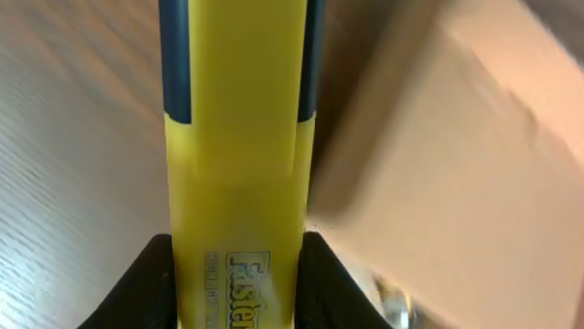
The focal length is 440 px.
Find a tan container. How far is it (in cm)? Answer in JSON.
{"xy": [499, 141], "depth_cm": 24.1}
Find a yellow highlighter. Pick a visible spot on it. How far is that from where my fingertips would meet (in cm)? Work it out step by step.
Where the fingertips would meet: at (227, 258), depth ≈ 9.5 cm
Yellow highlighter: at (239, 61), depth ≈ 6.7 cm
Ahead = object depth − fingertip depth = 6.7 − 9.5 = -2.8 cm
Right of the fingertips ≈ 0.2 cm
Down from the fingertips ≈ -4.0 cm
Total distance = √(ahead² + right² + down²) = √((-2.8)² + 0.2² + (-4.0)²) = 4.9 cm
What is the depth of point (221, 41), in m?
0.07
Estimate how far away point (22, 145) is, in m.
0.25
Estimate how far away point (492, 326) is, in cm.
22.8
